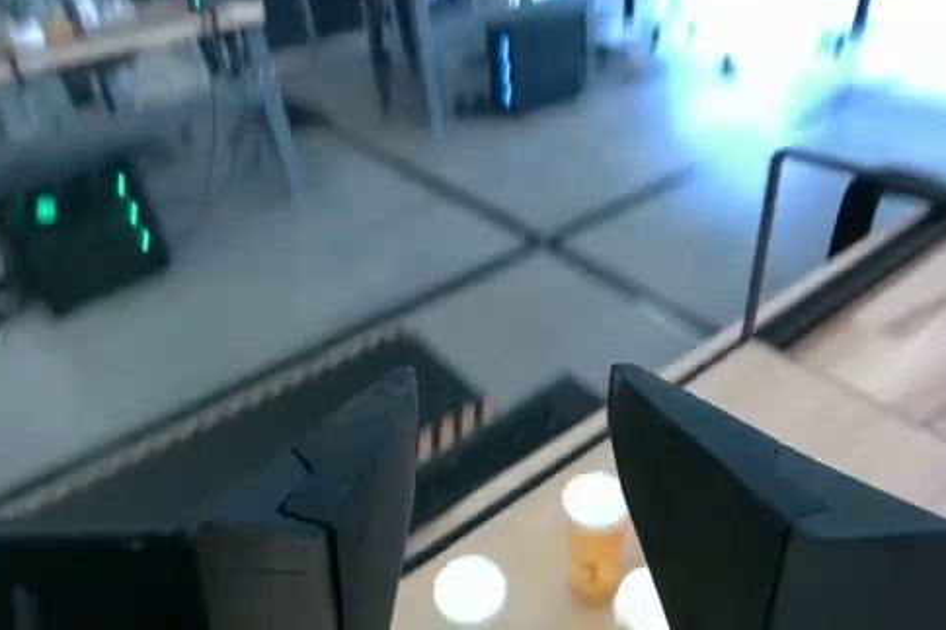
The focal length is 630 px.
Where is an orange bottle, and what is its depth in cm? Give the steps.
Position in the image: (591, 533)
Endpoints: (568, 541), (620, 536)
Span in pixels = √((620 - 568)² + (541 - 536)²) = 52 px
True span ≈ 2.3 cm
Distance = focal length × true span / span in pixels = 630 × 2.3 / 52 = 27.9 cm
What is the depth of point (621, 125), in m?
3.08
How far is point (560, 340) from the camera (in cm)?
180.9
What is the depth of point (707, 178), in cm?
252.4
